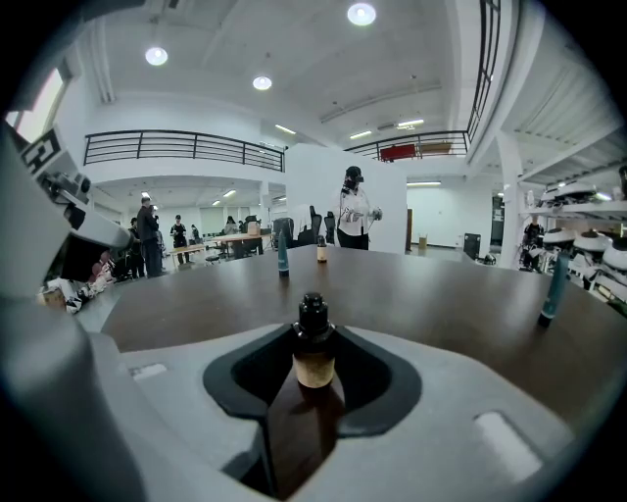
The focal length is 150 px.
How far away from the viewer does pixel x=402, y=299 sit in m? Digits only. 0.23
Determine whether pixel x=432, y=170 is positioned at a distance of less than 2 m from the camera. no
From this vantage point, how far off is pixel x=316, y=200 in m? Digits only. 4.18
